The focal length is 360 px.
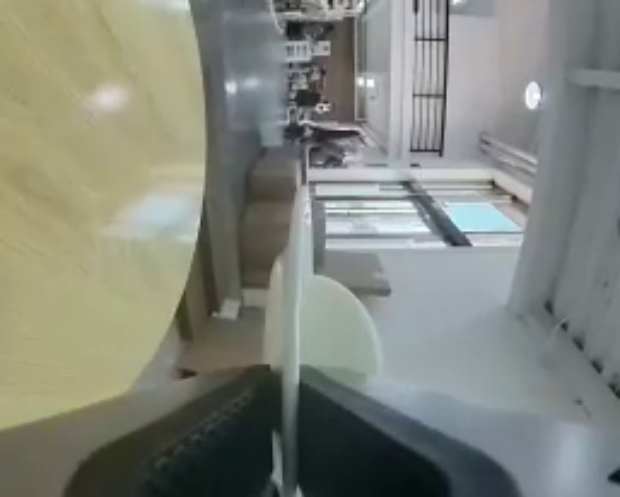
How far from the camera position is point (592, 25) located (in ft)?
6.104

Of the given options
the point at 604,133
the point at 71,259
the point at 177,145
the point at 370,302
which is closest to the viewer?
the point at 71,259

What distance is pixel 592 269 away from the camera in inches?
91.51

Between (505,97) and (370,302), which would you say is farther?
(505,97)

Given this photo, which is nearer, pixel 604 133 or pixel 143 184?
pixel 143 184

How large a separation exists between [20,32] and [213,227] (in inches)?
95.33

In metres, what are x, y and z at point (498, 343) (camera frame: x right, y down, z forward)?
(1.477, 0.775, 2.743)

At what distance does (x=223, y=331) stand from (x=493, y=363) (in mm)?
2024

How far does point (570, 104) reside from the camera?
2.139 metres

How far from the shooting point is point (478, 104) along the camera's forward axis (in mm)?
5602

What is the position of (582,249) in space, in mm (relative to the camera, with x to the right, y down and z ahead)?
(2029, 64, 2422)

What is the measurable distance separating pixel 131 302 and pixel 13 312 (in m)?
0.183

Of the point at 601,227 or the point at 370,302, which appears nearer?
the point at 601,227

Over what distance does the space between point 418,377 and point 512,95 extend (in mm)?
5283

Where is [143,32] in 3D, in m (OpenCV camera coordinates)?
(-0.202, -0.260, 0.368)

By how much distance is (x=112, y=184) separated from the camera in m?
0.348

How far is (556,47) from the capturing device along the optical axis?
205.1 centimetres

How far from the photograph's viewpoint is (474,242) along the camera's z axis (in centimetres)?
449.5

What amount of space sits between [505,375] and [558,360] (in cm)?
43.7

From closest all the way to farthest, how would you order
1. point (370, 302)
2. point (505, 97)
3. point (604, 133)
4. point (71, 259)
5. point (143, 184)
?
point (71, 259), point (143, 184), point (604, 133), point (370, 302), point (505, 97)

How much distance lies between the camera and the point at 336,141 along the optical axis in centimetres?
558.7

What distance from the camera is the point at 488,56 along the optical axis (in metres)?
5.243

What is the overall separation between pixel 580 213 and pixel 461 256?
1433mm
